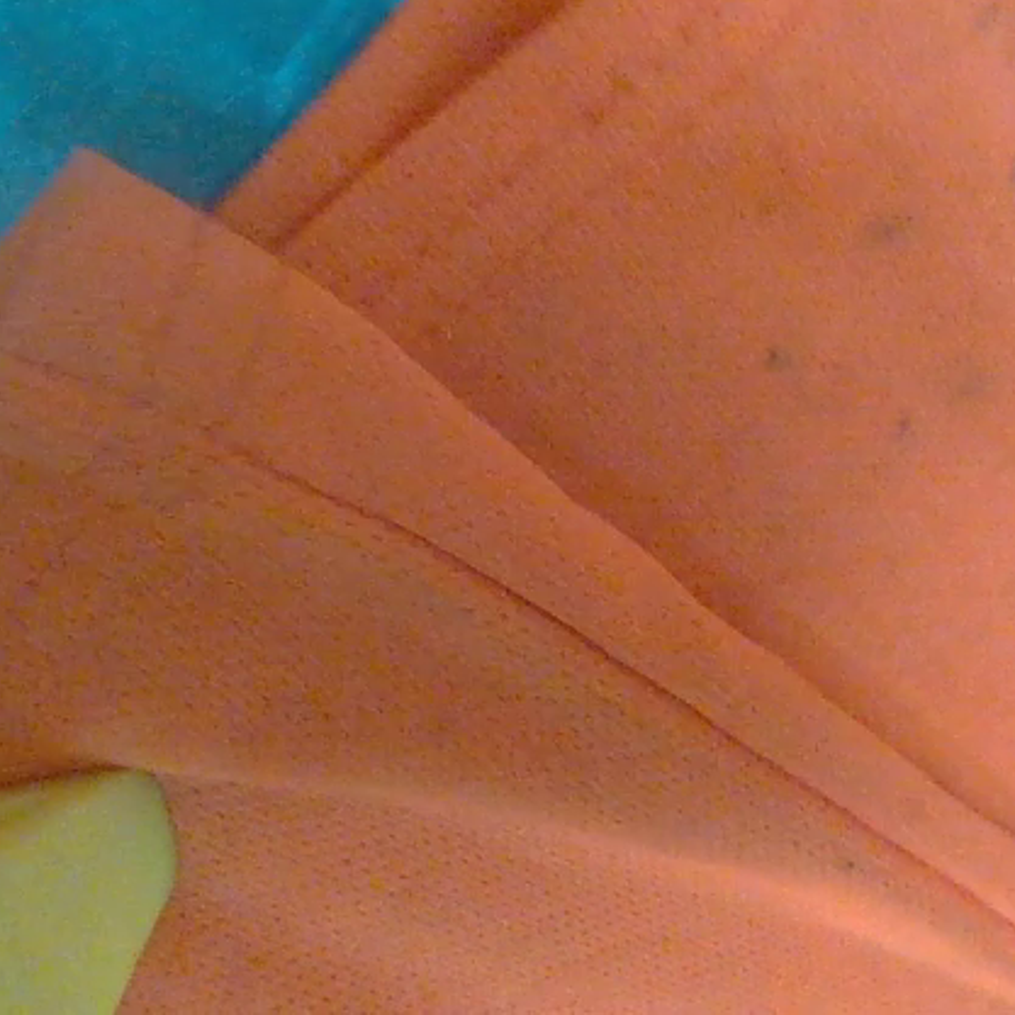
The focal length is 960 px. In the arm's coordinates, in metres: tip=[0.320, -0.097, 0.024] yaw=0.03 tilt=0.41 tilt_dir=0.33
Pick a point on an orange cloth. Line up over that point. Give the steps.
Orange cloth: pixel (780, 388)
Spot straight below the gripper: (566, 725)
Gap right in the image: about 0.027 m
Gap up in the image: about 0.034 m
Image right, in the arm's axes = (cos(yaw), sin(yaw)) = (cos(0.03), sin(0.03)) = (1.000, 0.030)
Image up, in the arm's axes = (-sin(yaw), cos(yaw)) = (-0.030, 1.000)
Move = gap right * image right + gap up * image up = 0.027 * (1.000, 0.030) + 0.034 * (-0.030, 1.000) = (0.026, 0.035) m
Goal = tip + move = (0.320, -0.097) + (0.026, 0.035) = (0.346, -0.062) m
Distance to move = sqrt(0.026^2 + 0.035^2) = 0.044 m
Lined up to begin with (within 0.02 m)? 0.044 >= 0.02, so no
